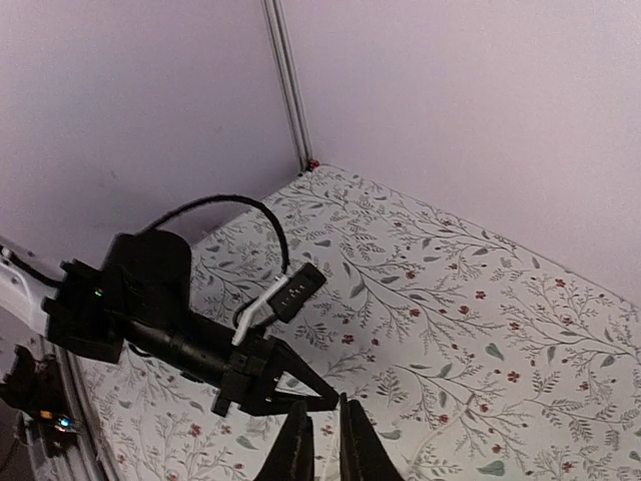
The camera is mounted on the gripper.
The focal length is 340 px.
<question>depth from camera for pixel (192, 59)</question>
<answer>Close to 22.9 inches.</answer>
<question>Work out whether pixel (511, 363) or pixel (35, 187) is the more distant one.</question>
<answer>Pixel (35, 187) is further.</answer>
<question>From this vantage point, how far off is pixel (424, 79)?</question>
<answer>That's 20.0 inches.</answer>
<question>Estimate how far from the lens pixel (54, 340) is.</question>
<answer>Estimated at 9.2 inches.</answer>
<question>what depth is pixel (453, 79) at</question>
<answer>Close to 18.4 inches.</answer>
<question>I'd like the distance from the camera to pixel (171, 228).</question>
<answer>28.1 inches.</answer>
